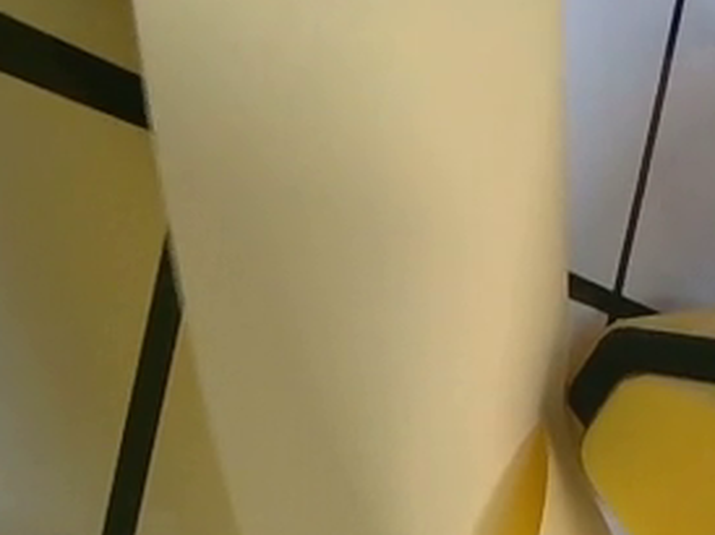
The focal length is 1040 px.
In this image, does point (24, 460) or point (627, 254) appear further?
point (627, 254)

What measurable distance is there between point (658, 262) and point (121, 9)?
0.13m

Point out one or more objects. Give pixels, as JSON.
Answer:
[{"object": "sheet", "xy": [353, 262]}]

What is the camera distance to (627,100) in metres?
0.17

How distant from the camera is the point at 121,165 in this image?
8.7 centimetres

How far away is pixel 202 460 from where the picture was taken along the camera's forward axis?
0.10m

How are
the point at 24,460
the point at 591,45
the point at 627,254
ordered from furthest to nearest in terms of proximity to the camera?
the point at 627,254 → the point at 591,45 → the point at 24,460

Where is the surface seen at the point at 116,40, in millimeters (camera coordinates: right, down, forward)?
(-19, -18, 85)

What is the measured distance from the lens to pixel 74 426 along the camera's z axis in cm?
8.6

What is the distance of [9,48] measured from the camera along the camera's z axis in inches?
3.06

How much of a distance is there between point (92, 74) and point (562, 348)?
0.296 ft

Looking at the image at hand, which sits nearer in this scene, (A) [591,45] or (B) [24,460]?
(B) [24,460]

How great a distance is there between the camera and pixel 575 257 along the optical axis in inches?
6.24

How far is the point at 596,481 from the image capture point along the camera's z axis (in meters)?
0.14

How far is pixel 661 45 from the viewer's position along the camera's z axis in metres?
0.17

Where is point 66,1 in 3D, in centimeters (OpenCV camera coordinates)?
(-2.2, -2.0, 8.1)
